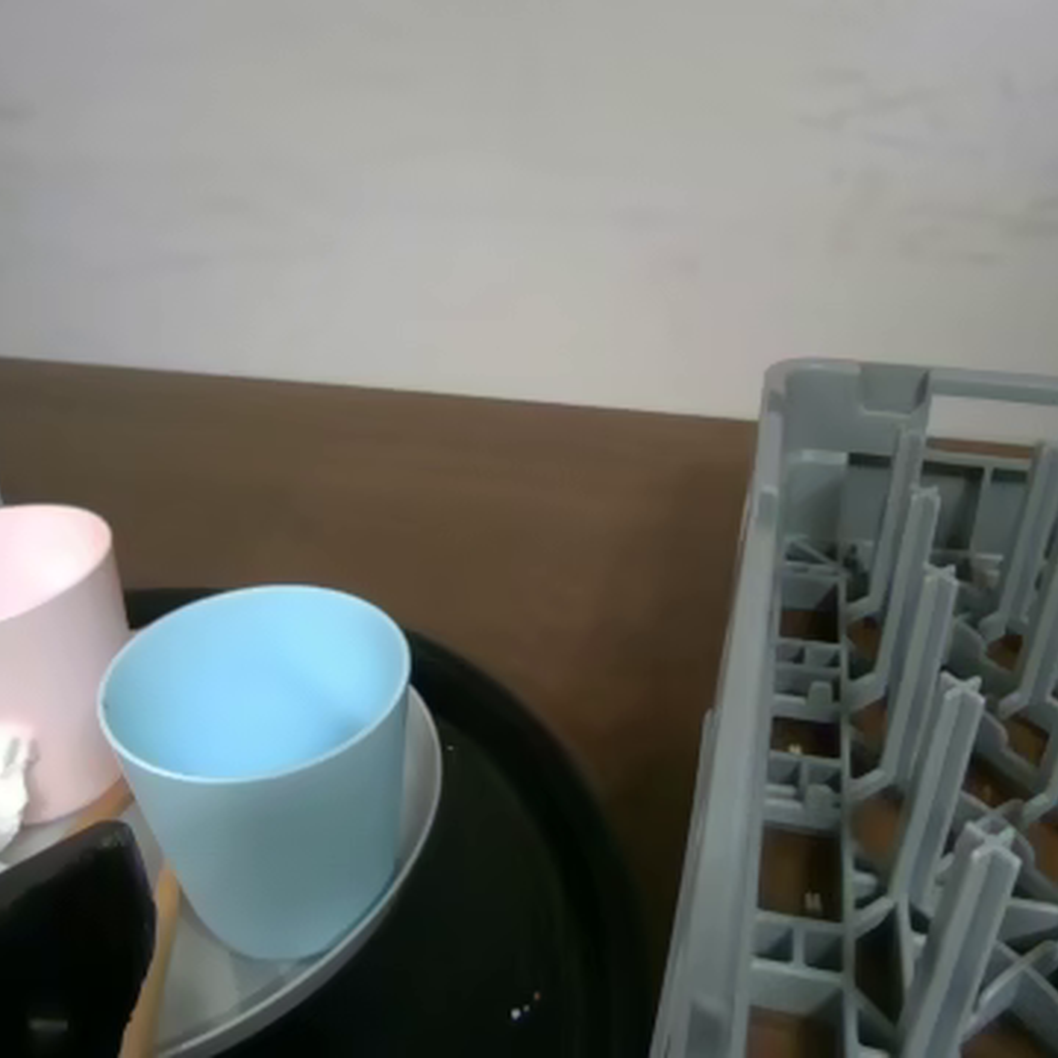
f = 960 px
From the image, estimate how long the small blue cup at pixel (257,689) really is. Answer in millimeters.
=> Approximately 98 mm.
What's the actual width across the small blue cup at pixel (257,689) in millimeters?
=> Approximately 64 mm.
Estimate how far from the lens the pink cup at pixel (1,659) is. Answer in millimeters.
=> Approximately 267 mm.
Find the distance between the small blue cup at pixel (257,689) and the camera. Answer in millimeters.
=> Approximately 278 mm.
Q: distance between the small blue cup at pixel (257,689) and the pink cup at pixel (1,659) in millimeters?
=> Approximately 71 mm.
